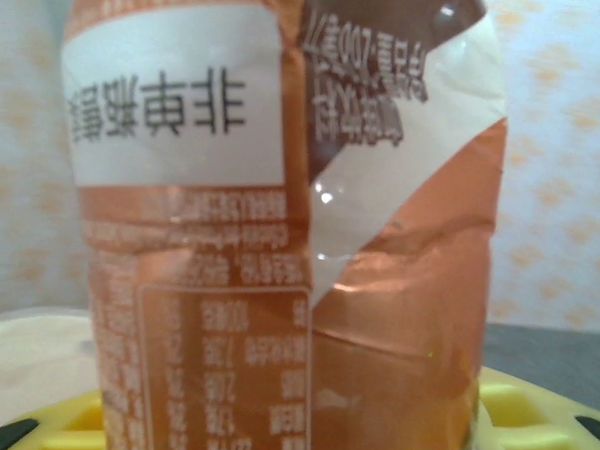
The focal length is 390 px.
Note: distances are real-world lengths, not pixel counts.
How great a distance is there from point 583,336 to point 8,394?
88.8 centimetres

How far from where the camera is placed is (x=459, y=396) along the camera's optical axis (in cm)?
6.2

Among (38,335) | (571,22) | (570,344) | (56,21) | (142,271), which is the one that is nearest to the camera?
(142,271)

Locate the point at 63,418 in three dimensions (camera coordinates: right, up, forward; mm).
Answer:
(-40, -33, 65)

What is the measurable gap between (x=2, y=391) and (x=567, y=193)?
0.754 meters

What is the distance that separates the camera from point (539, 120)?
21.53 inches

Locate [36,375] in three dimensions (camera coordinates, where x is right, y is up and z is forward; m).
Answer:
(-0.244, -0.140, 0.357)

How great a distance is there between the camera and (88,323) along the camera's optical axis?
1.113 feet

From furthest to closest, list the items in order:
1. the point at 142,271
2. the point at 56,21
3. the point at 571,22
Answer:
1. the point at 56,21
2. the point at 571,22
3. the point at 142,271

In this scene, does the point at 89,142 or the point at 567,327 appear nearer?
the point at 89,142

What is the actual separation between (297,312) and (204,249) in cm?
1.6

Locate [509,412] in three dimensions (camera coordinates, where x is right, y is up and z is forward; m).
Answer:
(0.035, -0.031, 0.065)

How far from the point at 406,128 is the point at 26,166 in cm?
57.3

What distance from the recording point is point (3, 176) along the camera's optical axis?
0.464 meters

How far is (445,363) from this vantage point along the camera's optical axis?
0.061 metres

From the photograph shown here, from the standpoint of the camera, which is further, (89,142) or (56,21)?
(56,21)

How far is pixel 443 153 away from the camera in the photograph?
63 millimetres

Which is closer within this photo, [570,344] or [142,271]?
[142,271]

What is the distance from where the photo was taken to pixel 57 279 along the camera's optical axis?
0.574 m

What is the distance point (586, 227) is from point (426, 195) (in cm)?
71.8

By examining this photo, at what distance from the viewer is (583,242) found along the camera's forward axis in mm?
643

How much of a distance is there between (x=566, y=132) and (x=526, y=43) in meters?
0.144

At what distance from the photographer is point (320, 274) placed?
5.6 centimetres
